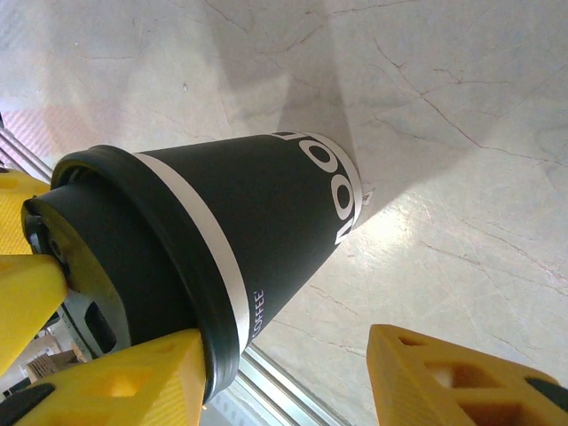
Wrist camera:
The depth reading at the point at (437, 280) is 162 mm.
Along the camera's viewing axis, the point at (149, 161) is 95 mm out.
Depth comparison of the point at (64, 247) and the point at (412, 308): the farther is the point at (412, 308).
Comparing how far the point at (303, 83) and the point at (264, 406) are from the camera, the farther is the point at (264, 406).
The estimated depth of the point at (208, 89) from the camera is 211 mm.
